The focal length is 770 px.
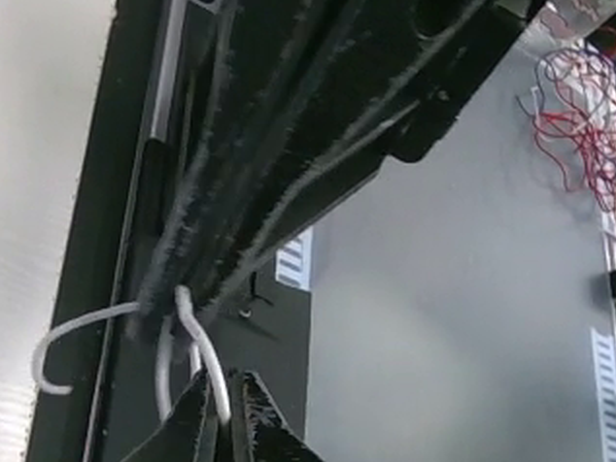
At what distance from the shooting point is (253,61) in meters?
0.140

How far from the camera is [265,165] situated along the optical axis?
5.60 inches

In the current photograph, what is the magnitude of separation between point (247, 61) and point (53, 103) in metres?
0.321

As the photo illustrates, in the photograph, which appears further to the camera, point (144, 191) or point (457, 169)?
point (457, 169)

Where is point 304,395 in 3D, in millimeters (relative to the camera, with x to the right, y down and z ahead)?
(-3, 102, 468)

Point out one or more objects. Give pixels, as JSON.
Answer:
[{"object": "white wire", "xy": [214, 369]}]

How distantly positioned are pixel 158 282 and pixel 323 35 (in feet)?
0.179

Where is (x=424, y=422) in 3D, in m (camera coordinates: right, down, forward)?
(0.081, 0.135, 0.536)

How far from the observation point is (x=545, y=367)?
656mm

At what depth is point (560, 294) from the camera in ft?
2.340

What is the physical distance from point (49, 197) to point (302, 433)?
0.669 feet

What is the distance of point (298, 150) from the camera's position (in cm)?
14.2

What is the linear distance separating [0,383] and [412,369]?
296 millimetres

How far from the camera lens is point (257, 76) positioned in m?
0.140

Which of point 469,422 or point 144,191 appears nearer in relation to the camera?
point 144,191

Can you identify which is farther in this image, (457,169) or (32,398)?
(457,169)

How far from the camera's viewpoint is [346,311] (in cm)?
52.3

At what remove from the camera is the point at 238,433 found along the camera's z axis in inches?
4.28
